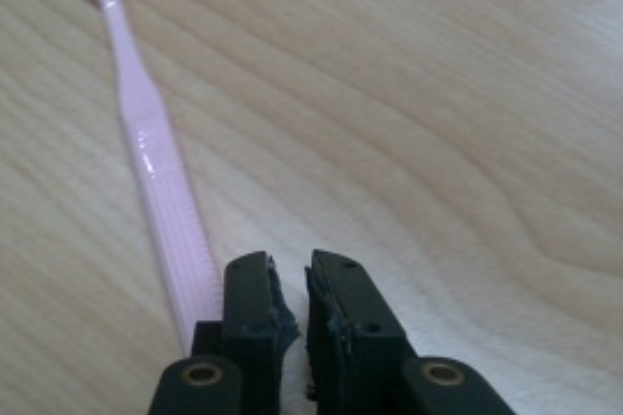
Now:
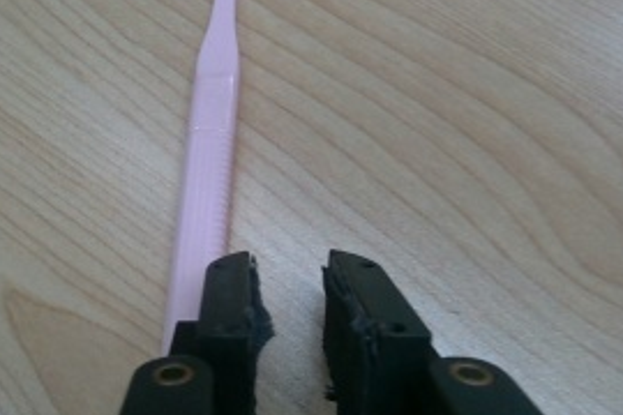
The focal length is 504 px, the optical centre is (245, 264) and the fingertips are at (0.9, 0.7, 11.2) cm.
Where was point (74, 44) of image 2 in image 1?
out of view
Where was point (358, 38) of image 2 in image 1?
[257, 85]
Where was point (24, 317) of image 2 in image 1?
out of view
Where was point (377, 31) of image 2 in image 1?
[276, 77]
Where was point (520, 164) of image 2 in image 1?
[413, 214]
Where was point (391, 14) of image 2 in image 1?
[291, 60]
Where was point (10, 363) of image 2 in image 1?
out of view
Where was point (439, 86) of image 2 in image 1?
[336, 133]
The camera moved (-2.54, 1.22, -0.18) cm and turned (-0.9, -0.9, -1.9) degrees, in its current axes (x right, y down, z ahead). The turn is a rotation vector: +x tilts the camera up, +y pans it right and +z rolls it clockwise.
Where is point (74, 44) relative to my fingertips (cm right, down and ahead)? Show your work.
In image 1: out of view, so can't triangulate
Depth ≈ 15.3 cm
Right of the camera = (x - centre x) × depth / focal length = (74 - 245) × 15.3 / 504 = -5.2 cm
Down from the camera = (y - centre y) × depth / focal length = (44 - 264) × 15.3 / 504 = -6.7 cm
From the fingertips = (right, down, depth) - fingertips = (-5.2, -6.7, 15.3) - (0.9, 0.7, 11.2) = (-6.1, -7.4, 4.1) cm
Between the fingers? no
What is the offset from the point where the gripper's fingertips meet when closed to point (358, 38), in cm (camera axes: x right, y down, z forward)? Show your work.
In image 1: (257, 85)
Lens distortion: small
With the camera's turn undone = (257, 85) rotated by (0.9, 0.9, 1.9) degrees = (271, 77)
Parallax in x = 271 - 358 = -87 px
Pixels from centre = 271 - 245 = 26 px
Depth = (focal length × move right - pixels from centre × move ahead) / parallax = (504 × (-2.54) - 26 × (-0.18)) / (-87) = (-1280.16 - (-4.68)) / (-87) = -1275.48 / (-87) = 14.7 cm
Right of the camera = (x - centre x) × depth / focal length = (358 - 245) × 14.7 / 504 = 3.3 cm
Down from the camera = (y - centre y) × depth / focal length = (38 - 264) × 14.7 / 504 = -6.6 cm
From the fingertips = (right, down, depth) - fingertips = (3.3, -6.6, 14.7) - (0.9, 0.7, 11.2) = (2.4, -7.3, 3.5) cm
Between the fingers? no
